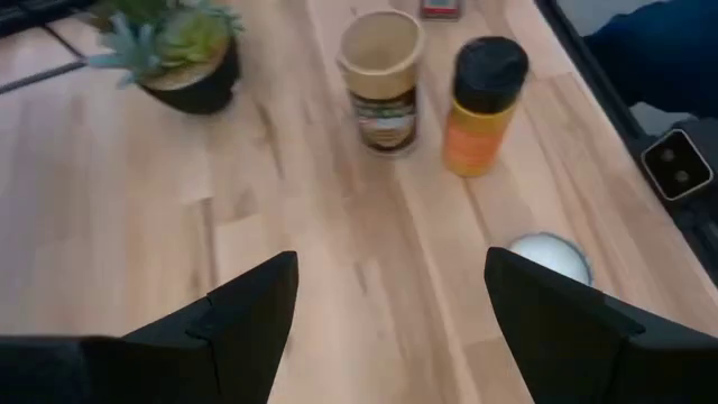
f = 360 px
> Guess how far the black-capped orange jar @ (482, 106) is from the lens.
22.6 centimetres
> Where along the depth axis is the spot at pixel (19, 237), counting from the camera?
35.1 centimetres
> Say the depth of the spot at pixel (322, 39).
39.8 centimetres
> For this image, determine the depth of the spot at pixel (534, 156).
31.4 centimetres
> What depth does the camera see the tan-topped jar @ (383, 79) at?
23.3 centimetres
> How far off is the spot at pixel (18, 70) from whoever took this picture?
44.4 centimetres
> Along the viewing direction, how far away is the spot at pixel (155, 85)?
31.6 centimetres
> More than 17 centimetres between the camera and the spot at pixel (530, 40)?
Yes
